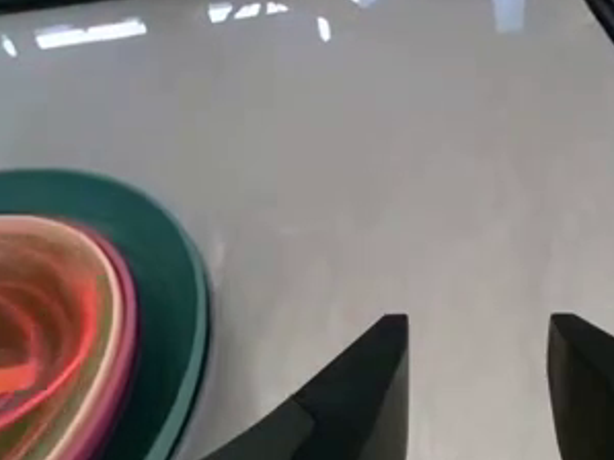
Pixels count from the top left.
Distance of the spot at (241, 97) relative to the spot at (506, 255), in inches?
9 in
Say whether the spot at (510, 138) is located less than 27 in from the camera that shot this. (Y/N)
Y
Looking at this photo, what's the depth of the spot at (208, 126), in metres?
0.44 m
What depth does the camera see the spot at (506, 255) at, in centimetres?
31 cm
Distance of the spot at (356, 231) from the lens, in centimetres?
34 cm
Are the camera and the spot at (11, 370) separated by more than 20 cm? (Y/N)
Y
